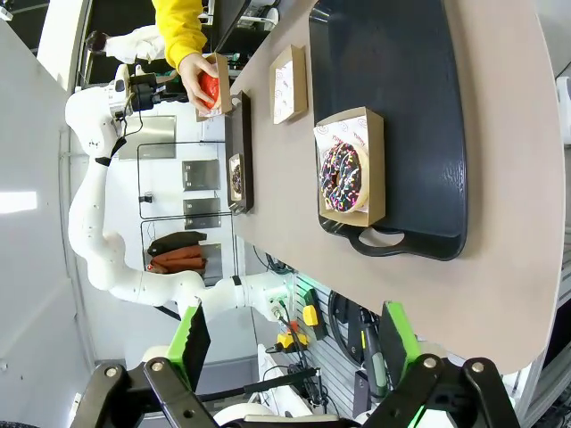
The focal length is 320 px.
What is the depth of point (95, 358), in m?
3.947
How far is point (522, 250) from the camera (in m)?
0.227
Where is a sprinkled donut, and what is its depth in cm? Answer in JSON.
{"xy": [343, 177], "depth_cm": 41.3}
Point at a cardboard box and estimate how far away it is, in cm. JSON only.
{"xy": [361, 218], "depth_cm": 40.2}
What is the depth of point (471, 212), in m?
0.279
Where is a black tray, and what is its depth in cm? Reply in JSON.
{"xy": [384, 53], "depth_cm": 36.2}
